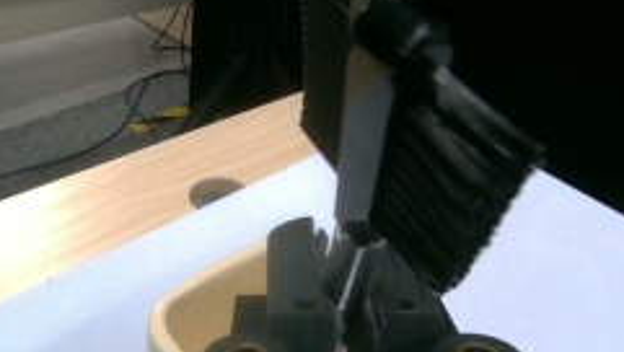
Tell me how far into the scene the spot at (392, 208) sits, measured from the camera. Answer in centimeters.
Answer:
The spot at (392, 208) sits about 7.4 cm away.
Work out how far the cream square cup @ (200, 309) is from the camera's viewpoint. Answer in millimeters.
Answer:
Depth: 192 mm.
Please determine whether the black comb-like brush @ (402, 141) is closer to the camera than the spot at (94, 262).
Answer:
yep
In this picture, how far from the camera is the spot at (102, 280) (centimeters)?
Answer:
Roughly 31.2 cm.
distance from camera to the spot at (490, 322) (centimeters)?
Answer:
Around 35.4 cm.
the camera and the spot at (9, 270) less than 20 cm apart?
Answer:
nope
